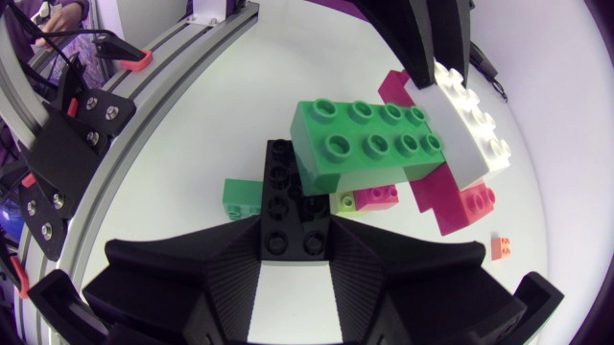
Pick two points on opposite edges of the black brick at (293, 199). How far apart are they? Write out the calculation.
True size: about 2.9 cm
Endpoints: (262, 199), (327, 201)
Apparent size = sqrt((327 - 262)^2 + (201 - 199)^2) = 65 px
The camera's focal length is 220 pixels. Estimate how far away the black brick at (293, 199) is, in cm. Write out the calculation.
Distance = focal length * true size / apparent size = 220 * 2.9 / 65 = 9.8 cm
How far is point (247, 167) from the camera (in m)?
0.190
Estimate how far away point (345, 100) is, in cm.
26.4
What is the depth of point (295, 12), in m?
0.381
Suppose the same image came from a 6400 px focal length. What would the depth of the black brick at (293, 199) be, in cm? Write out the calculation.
Distance = focal length * true size / apparent size = 6400 * 2.9 / 65 = 285.5 cm
